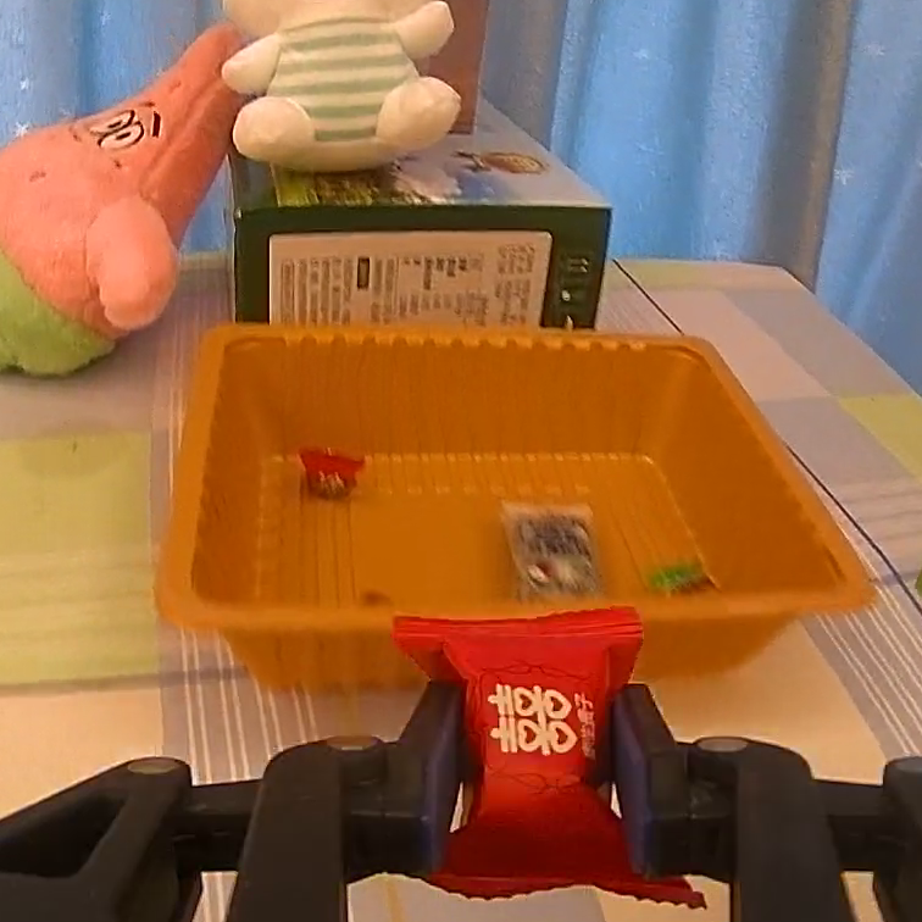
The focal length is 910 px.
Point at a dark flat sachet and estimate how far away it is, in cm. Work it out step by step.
Pixel: (553, 548)
Edge pixels: (509, 550), (597, 548)
Span in pixels = √((597 - 509)² + (550 - 548)²) = 88 px
Physical span ≈ 3.9 cm
Distance = focal length × physical span / span in pixels = 910 × 3.9 / 88 = 40.3 cm
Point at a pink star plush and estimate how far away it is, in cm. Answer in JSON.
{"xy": [90, 234], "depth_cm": 44.3}
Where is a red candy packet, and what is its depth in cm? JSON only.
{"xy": [536, 749], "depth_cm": 13.2}
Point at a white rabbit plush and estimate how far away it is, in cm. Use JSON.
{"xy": [334, 29], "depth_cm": 41.2}
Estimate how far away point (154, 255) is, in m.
0.446
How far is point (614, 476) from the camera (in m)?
0.490
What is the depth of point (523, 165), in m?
0.519
